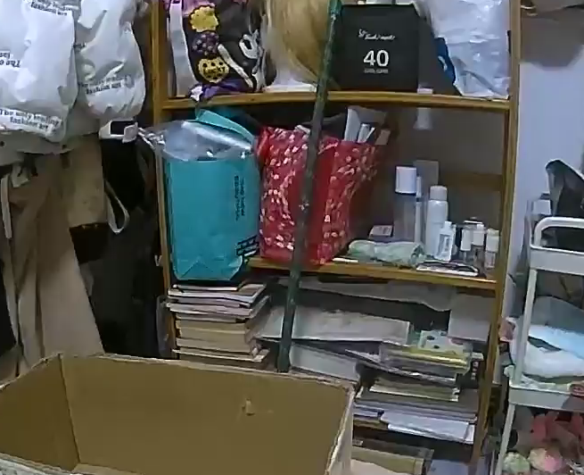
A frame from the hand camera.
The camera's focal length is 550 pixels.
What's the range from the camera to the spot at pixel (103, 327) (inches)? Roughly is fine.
About 48 in from the camera.

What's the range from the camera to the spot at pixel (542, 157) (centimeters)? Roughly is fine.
Approximately 112 cm.

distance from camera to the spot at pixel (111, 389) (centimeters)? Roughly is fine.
About 41 cm.

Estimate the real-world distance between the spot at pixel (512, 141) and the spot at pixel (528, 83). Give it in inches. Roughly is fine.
Roughly 13 in in a straight line.

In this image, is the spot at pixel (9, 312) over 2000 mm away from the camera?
no

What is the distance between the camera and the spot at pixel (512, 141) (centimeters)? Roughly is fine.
Around 87 cm.

